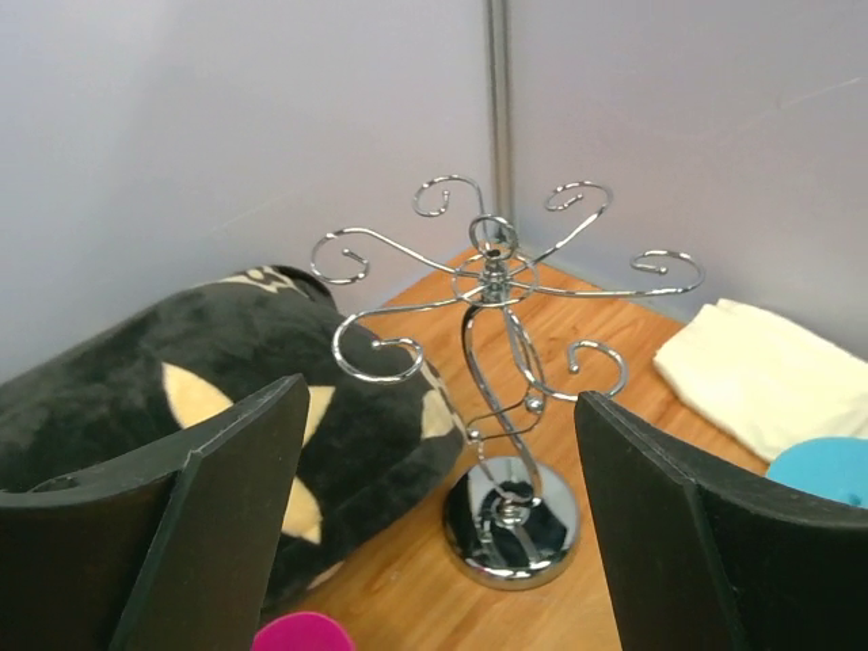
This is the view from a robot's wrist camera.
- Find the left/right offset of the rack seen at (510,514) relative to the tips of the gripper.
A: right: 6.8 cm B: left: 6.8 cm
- A
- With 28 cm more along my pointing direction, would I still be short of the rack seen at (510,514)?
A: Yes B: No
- B
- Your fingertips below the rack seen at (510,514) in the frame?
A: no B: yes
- A
